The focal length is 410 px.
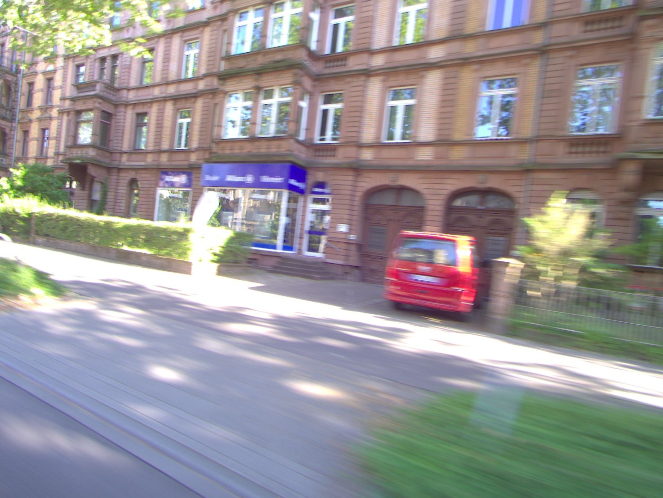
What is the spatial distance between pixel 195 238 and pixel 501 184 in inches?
413

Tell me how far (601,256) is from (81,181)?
27.6 m

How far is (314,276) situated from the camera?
15593 millimetres

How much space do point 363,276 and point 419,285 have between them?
313 inches

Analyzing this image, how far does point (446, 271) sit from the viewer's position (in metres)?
9.48

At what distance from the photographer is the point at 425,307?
974 centimetres

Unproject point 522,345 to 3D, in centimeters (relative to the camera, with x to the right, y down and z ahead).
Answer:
(355, 173, 792)

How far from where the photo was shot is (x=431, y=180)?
15.9 metres

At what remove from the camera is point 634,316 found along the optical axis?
9450 mm

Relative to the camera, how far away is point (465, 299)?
9.56m

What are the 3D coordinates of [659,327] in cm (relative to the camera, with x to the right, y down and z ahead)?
(649, 149, 865)

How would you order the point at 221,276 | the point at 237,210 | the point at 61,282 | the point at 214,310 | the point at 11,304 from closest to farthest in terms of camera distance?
1. the point at 11,304
2. the point at 214,310
3. the point at 61,282
4. the point at 221,276
5. the point at 237,210

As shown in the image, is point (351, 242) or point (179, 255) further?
point (351, 242)

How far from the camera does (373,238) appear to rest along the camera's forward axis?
57.9 feet

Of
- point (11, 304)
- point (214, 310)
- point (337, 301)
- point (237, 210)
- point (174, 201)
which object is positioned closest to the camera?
point (11, 304)

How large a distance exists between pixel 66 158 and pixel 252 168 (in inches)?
587

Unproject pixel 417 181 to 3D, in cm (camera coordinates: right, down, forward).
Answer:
(329, -247, 1616)

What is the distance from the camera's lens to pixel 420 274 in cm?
969

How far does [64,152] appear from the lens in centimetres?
2732

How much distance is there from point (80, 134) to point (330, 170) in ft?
57.6

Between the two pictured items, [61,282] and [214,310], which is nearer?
[214,310]

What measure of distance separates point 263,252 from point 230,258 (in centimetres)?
275
